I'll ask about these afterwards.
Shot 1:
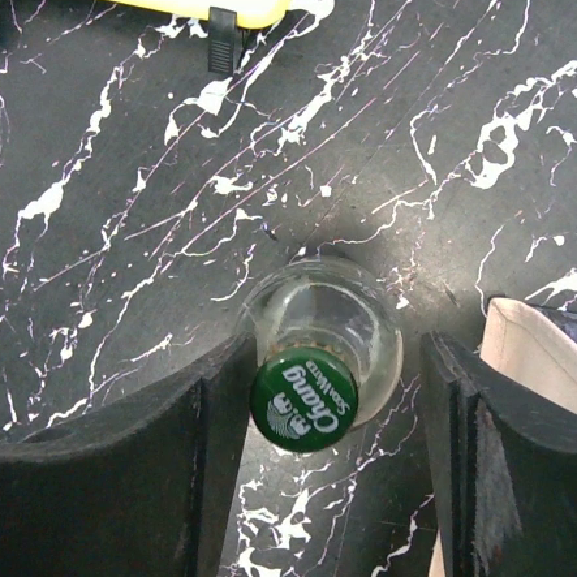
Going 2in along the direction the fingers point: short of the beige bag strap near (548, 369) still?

No.

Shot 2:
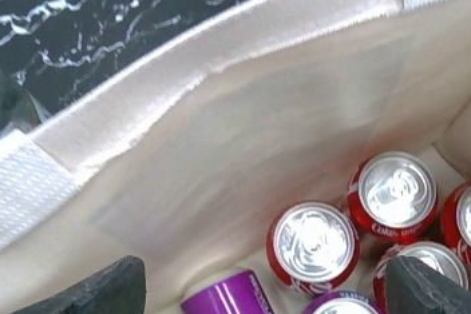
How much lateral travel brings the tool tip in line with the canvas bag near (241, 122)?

Compared with the fingertips, the canvas bag near (241, 122) sits off to the side by 0.6in to the left.

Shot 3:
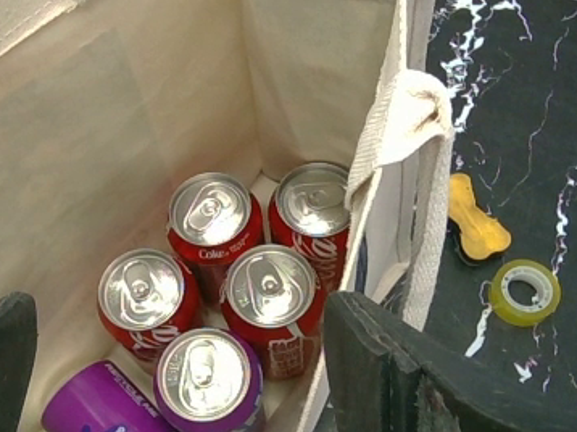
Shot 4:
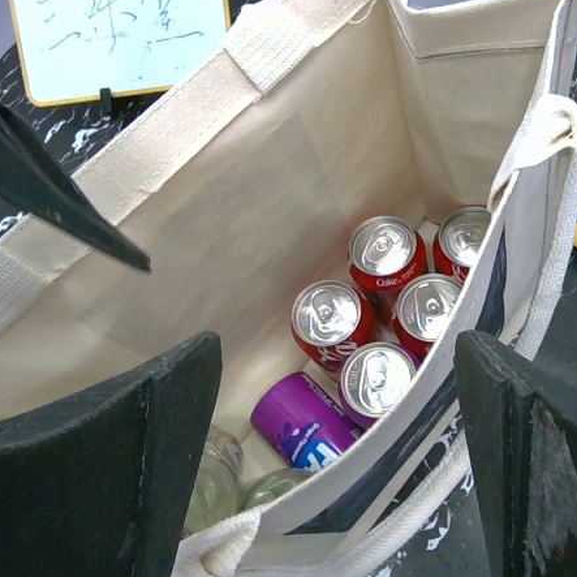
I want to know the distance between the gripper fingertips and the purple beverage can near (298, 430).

The gap between the jaw tips and the purple beverage can near (298, 430) is about 10.9in.

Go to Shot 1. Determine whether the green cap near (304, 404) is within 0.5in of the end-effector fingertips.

No.

